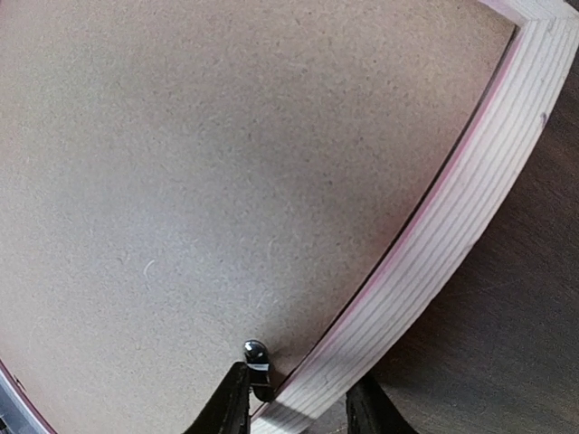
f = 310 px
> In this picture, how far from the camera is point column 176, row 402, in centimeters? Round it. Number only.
11
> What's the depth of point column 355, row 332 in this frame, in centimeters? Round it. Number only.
8
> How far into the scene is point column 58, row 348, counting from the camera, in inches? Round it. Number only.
6
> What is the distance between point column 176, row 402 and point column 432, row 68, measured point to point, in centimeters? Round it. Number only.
15
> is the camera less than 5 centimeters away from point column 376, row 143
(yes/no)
No.
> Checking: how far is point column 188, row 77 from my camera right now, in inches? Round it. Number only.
3
